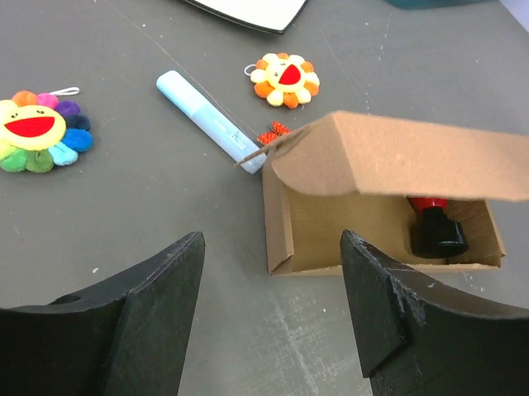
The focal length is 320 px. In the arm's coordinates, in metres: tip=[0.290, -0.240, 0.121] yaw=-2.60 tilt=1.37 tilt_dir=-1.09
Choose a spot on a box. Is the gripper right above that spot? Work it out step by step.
Box: at (344, 172)
Spot straight below the gripper: (234, 288)
Gap right in the picture ~ 0.027 m
Gap up in the picture ~ 0.024 m
Picture right, in the arm's axes = (cos(yaw), sin(yaw)) = (cos(-2.60), sin(-2.60)) = (-0.857, -0.516)
Picture up, in the arm's axes = (-sin(yaw), cos(yaw)) = (0.516, -0.857)
Move = gap right * picture right + gap up * picture up = 0.027 * (-0.857, -0.516) + 0.024 * (0.516, -0.857) = (-0.011, -0.035) m
New position = tip + move = (0.290, -0.240) + (-0.011, -0.035) = (0.279, -0.275) m
Length of the move = sqrt((-0.011)**2 + (-0.035)**2) = 0.037 m
Lined up (within 0.02 m)? 0.037 >= 0.02, so no
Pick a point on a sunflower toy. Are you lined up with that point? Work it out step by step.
Sunflower toy: at (45, 134)
Spot straight below the gripper: (234, 288)
Gap right in the picture ~ -0.147 m
Gap up in the picture ~ 0.095 m
Picture right, in the arm's axes = (cos(yaw), sin(yaw)) = (cos(-2.60), sin(-2.60)) = (-0.857, -0.516)
Picture up, in the arm's axes = (-sin(yaw), cos(yaw)) = (0.516, -0.857)
Move = gap right * picture right + gap up * picture up = -0.147 * (-0.857, -0.516) + 0.095 * (0.516, -0.857) = (0.175, -0.006) m
New position = tip + move = (0.290, -0.240) + (0.175, -0.006) = (0.465, -0.246) m
Length of the move = sqrt(0.175**2 + (-0.006)**2) = 0.175 m
Lined up (within 0.02 m)? 0.175 >= 0.02, so no
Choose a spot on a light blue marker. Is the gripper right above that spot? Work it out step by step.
Light blue marker: at (173, 86)
Spot straight below the gripper: (234, 288)
Gap right in the picture ~ -0.066 m
Gap up in the picture ~ 0.162 m
Picture right, in the arm's axes = (cos(yaw), sin(yaw)) = (cos(-2.60), sin(-2.60)) = (-0.857, -0.516)
Picture up, in the arm's axes = (-sin(yaw), cos(yaw)) = (0.516, -0.857)
Move = gap right * picture right + gap up * picture up = -0.066 * (-0.857, -0.516) + 0.162 * (0.516, -0.857) = (0.140, -0.105) m
New position = tip + move = (0.290, -0.240) + (0.140, -0.105) = (0.430, -0.345) m
Length of the move = sqrt(0.140**2 + (-0.105)**2) = 0.175 m
Lined up (within 0.02 m)? 0.175 >= 0.02, so no
